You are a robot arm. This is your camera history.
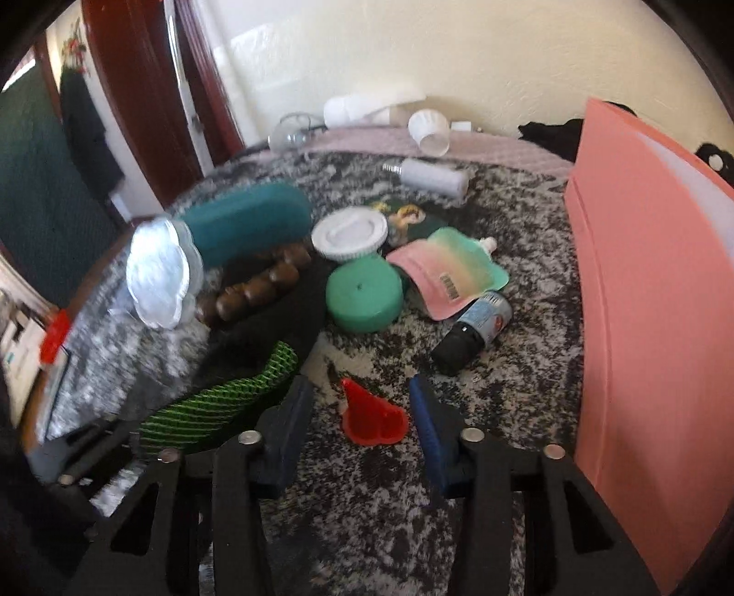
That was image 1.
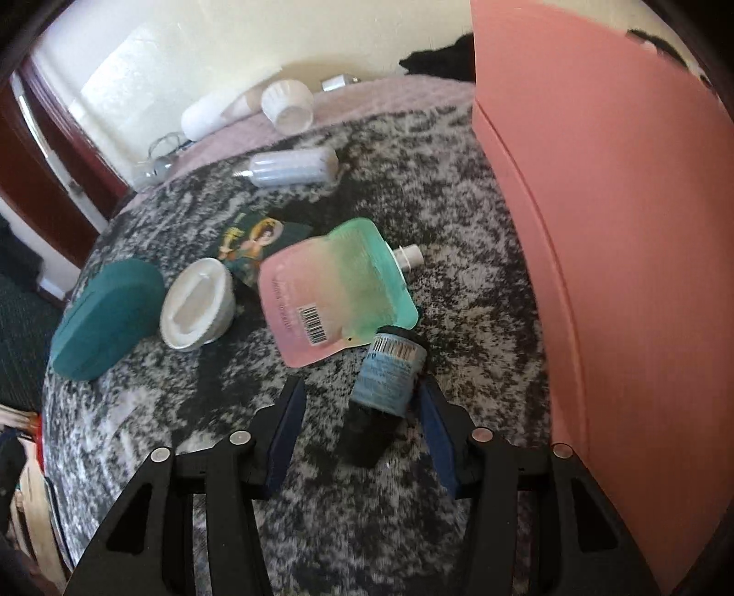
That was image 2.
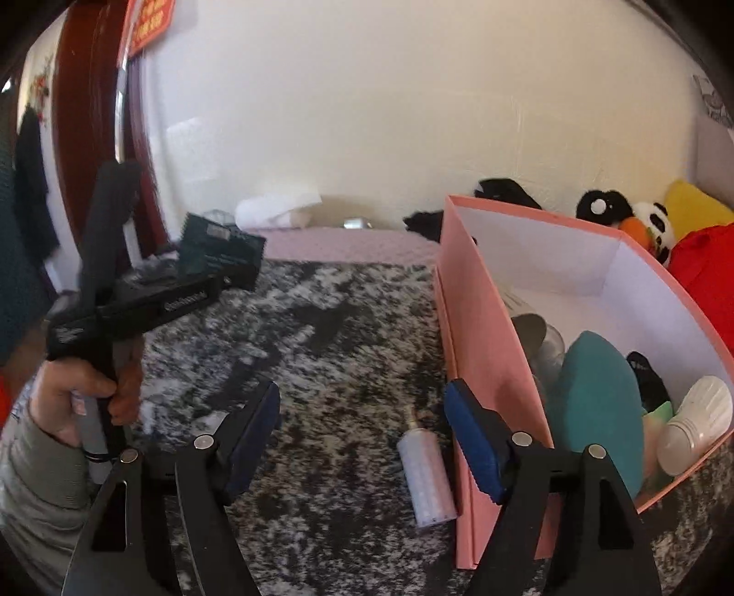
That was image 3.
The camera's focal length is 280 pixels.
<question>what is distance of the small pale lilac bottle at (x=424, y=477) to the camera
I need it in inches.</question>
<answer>6.3</answer>
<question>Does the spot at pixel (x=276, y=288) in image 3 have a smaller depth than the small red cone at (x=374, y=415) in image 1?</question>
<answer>no</answer>
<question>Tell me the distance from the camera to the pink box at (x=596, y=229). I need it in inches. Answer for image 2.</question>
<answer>2.6</answer>
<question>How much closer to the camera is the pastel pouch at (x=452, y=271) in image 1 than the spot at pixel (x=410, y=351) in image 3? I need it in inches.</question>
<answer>3.8</answer>
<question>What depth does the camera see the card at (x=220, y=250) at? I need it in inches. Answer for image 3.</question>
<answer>7.9</answer>
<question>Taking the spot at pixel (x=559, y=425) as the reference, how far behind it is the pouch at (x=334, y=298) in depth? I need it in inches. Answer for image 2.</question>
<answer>1.9</answer>
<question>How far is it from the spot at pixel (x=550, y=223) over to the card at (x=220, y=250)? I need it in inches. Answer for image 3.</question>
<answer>14.0</answer>
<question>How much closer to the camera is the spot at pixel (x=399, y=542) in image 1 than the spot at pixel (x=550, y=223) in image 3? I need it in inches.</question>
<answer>6.8</answer>
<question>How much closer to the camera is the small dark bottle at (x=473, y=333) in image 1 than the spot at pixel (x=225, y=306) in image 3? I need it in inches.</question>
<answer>7.8</answer>
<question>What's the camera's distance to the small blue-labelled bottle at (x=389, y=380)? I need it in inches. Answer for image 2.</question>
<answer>4.3</answer>
